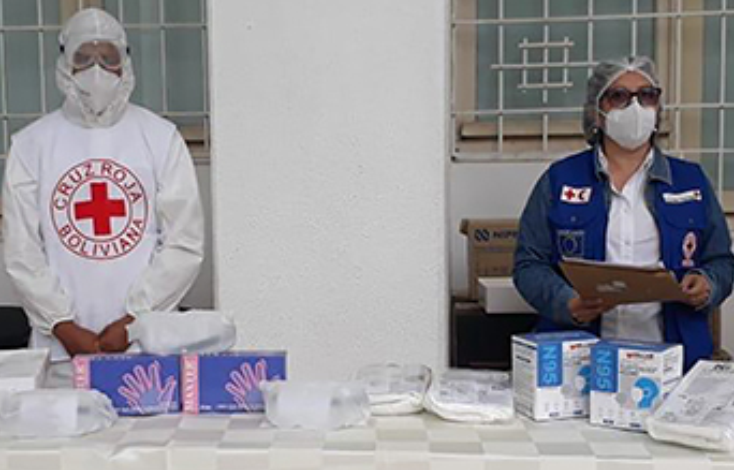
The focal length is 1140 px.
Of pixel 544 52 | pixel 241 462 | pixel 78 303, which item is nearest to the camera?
pixel 241 462

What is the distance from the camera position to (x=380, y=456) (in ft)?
4.69

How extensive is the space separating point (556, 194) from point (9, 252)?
1122mm

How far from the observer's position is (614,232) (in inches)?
88.2

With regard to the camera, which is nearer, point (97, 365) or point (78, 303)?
point (97, 365)

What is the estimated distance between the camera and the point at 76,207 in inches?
92.8

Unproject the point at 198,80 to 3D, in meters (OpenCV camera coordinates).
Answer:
(-0.55, -0.50, 3.70)

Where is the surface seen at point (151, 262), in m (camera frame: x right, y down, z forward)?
(-0.45, 0.06, 2.37)

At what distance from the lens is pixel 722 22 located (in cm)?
356

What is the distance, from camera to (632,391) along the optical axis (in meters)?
1.52

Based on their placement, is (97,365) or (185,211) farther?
(185,211)

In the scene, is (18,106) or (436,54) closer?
(436,54)

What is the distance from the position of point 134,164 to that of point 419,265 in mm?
641

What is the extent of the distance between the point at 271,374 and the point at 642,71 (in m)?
1.08

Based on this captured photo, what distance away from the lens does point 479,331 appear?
10.6 ft

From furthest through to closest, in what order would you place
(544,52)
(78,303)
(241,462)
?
(544,52) > (78,303) > (241,462)

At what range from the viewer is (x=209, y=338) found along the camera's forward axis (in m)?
1.66

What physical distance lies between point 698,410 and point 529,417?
23 centimetres

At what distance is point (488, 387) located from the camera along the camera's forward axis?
1626mm

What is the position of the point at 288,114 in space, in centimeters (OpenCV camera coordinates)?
(-17, -25, 240)

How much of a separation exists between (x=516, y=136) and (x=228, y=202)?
1.50 m

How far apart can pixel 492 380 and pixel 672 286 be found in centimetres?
32

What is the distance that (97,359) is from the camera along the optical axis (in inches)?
62.9
